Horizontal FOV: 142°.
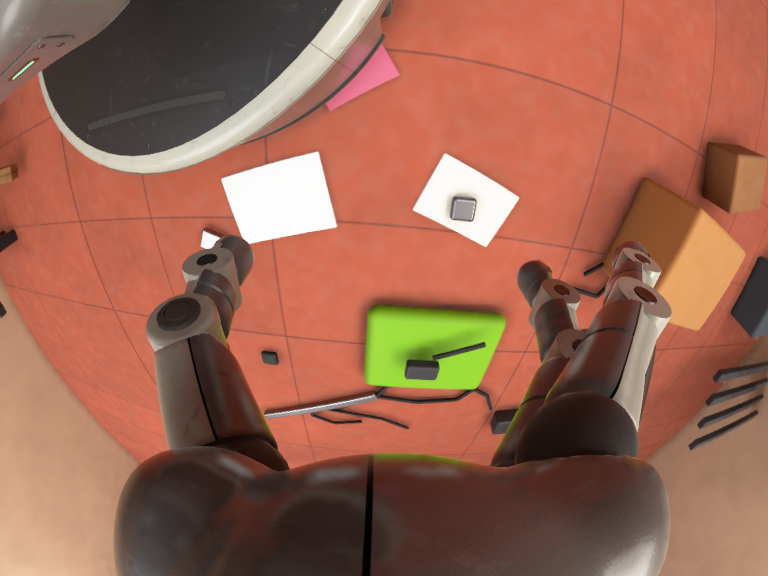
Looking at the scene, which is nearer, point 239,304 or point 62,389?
point 239,304

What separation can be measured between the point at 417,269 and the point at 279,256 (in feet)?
1.014

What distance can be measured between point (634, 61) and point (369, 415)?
124.4cm

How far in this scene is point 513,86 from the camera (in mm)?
442

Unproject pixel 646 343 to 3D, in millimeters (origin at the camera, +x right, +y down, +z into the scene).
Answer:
(70, 15, 60)

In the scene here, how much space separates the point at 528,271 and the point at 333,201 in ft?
1.635

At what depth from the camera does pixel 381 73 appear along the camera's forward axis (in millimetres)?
442

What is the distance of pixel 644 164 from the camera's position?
1.598ft

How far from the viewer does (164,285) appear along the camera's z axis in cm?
72.1

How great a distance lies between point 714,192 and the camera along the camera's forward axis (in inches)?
17.25

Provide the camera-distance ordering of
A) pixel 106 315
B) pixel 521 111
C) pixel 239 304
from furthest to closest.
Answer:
pixel 106 315, pixel 521 111, pixel 239 304

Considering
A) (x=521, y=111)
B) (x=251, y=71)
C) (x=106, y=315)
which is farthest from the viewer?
(x=106, y=315)

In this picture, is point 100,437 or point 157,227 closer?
point 157,227

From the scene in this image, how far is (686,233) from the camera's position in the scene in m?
0.380

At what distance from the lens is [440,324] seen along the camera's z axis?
0.699m

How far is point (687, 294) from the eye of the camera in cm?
44.7

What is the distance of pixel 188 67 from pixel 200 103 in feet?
0.156

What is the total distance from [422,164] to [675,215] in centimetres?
53.3

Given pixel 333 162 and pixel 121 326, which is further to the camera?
pixel 121 326

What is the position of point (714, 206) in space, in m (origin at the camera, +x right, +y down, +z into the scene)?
(0.966, -0.238, 0.505)

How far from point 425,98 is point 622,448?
0.565 m

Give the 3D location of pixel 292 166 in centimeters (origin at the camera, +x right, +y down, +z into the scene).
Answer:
(-17.5, -23.2, 54.2)

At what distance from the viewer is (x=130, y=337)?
2.837 feet
